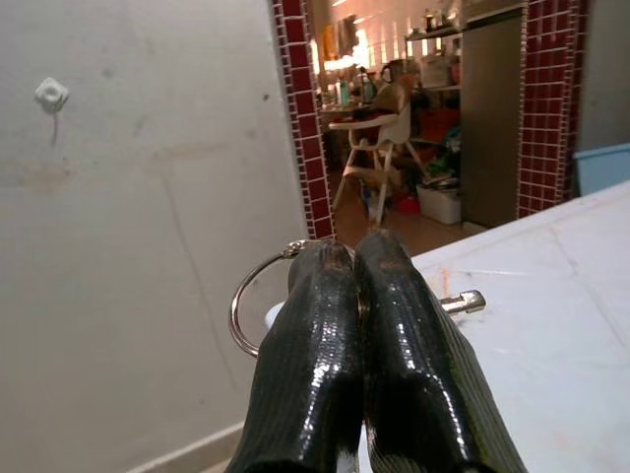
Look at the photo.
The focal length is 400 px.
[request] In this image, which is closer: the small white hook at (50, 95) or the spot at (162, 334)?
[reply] the small white hook at (50, 95)
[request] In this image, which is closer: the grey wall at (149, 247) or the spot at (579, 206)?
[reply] the spot at (579, 206)
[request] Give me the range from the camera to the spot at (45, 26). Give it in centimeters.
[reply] roughly 77.0 cm
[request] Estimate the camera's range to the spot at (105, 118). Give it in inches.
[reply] roughly 32.0 in
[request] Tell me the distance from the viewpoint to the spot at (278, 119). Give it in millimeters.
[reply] roughly 916 mm
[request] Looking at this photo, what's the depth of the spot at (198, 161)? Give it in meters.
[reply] roughly 0.877 m
